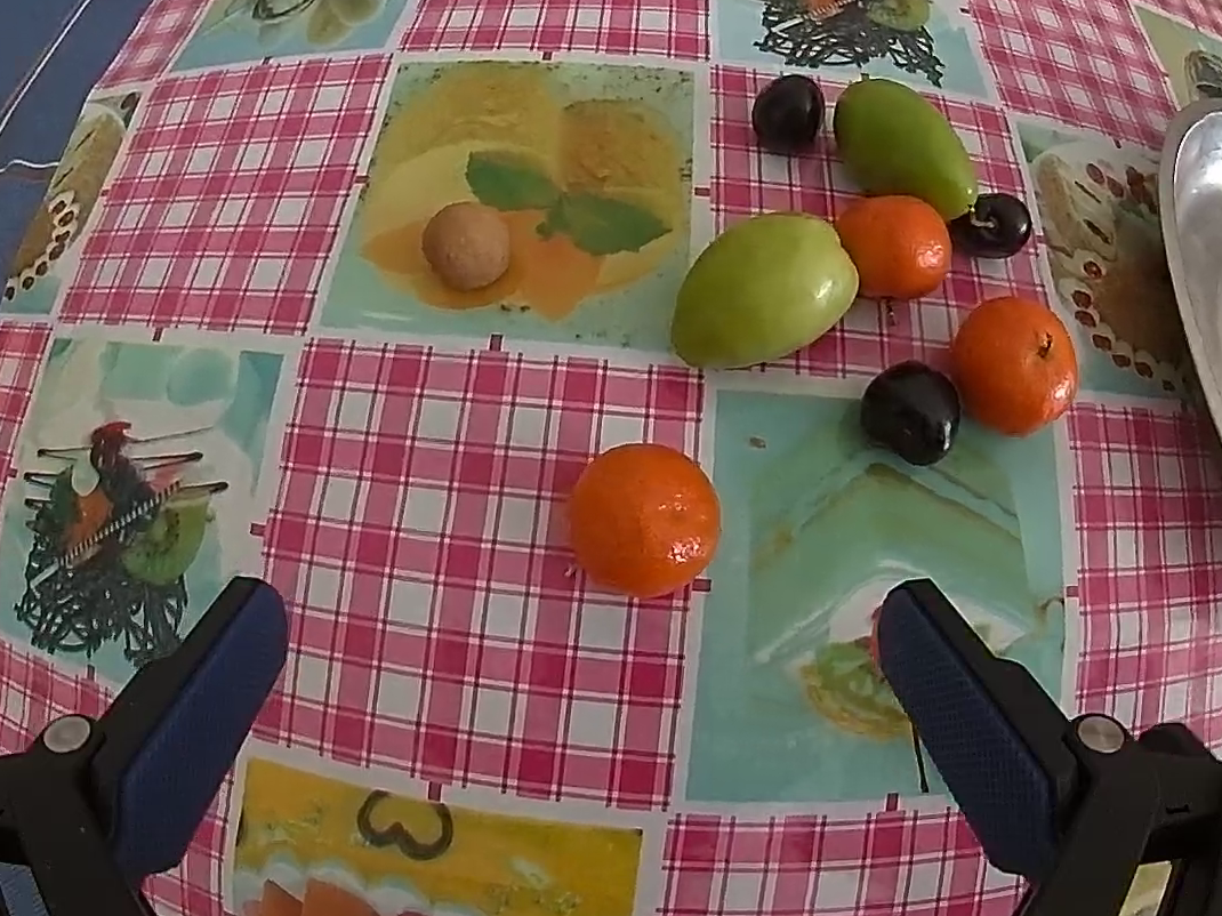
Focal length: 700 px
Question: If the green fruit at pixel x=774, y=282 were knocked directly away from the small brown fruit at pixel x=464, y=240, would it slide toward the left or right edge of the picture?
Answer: Right

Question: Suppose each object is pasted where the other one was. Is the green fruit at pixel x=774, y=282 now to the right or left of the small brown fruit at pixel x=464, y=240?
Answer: Left

